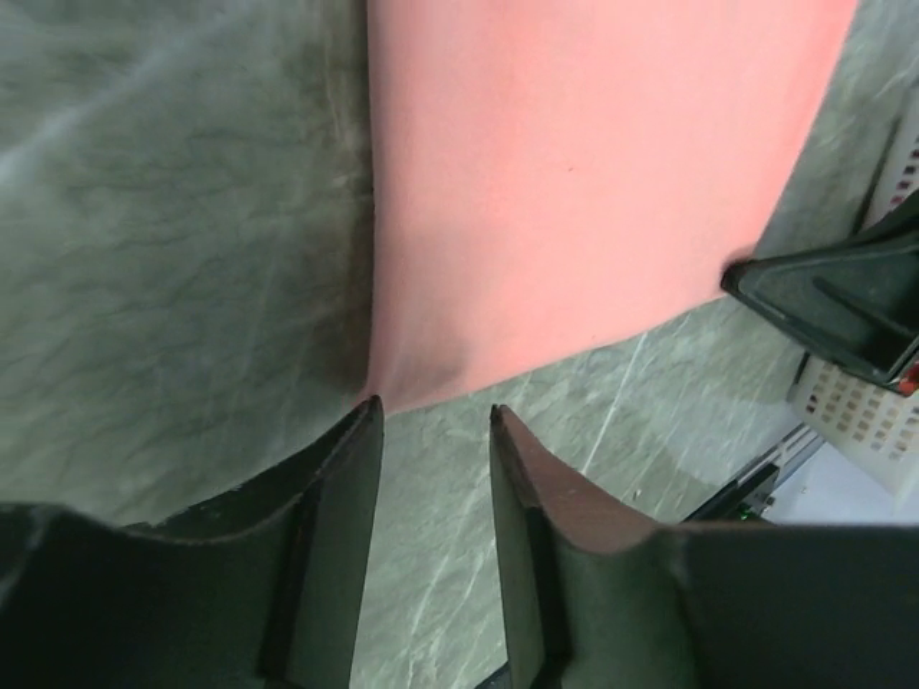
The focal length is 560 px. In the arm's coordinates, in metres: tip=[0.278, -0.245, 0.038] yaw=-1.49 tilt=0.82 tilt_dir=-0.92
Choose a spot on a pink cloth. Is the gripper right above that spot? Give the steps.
Pink cloth: pixel (579, 154)
Going straight down, the gripper lands at: (395, 388)
Error right in the image ≈ 0.067 m
Error up in the image ≈ 0.058 m
Image right, in the arm's axes = (cos(yaw), sin(yaw)) = (cos(-1.49), sin(-1.49)) = (0.081, -0.997)
Image up, in the arm's axes = (-sin(yaw), cos(yaw)) = (0.997, 0.081)
Move = error right · image right + error up · image up = 0.067 · (0.081, -0.997) + 0.058 · (0.997, 0.081) = (0.063, -0.062) m
New position = tip + move = (0.278, -0.245) + (0.063, -0.062) = (0.341, -0.307) m
Distance to move = √(0.063² + (-0.062)²) = 0.088 m
Lined up (within 0.02 m)? 0.088 ≥ 0.02, so no
